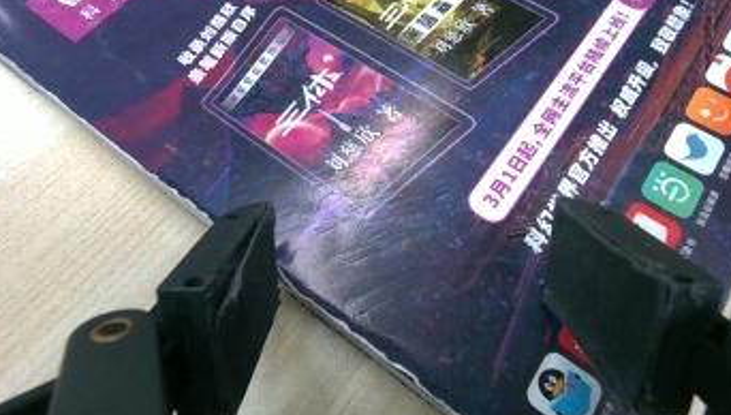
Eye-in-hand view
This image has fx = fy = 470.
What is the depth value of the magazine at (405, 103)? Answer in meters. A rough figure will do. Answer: 0.13m
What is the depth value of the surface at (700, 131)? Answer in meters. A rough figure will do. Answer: 0.12m
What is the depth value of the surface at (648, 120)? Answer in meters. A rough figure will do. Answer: 0.12m
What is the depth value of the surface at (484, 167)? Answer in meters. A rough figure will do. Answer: 0.12m
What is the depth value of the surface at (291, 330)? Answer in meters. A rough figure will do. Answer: 0.11m
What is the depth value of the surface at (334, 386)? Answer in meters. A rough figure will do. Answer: 0.10m
